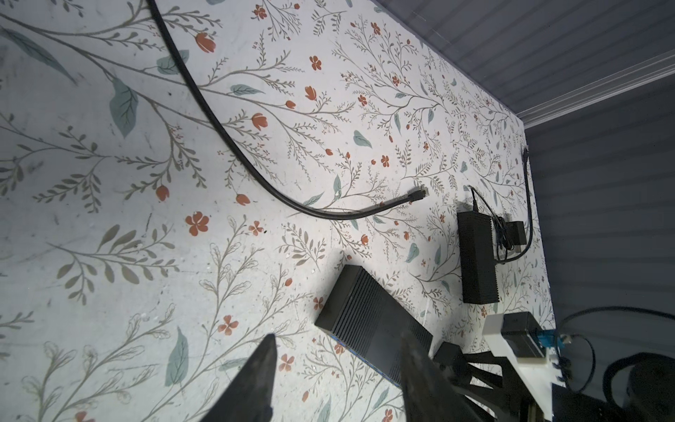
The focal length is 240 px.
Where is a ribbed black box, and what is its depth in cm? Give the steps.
Pixel: (364, 318)
Edges: (353, 352), (393, 298)
Span in pixels = sqrt((393 - 353)^2 + (352 - 298)^2) = 67 px
Actual span: about 6.8 cm
Depth = focal length * actual span / span in pixels = 240 * 6.8 / 67 = 24.4 cm
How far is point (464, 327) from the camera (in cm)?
37.8
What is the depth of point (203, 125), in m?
0.199
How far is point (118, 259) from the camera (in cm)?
15.8
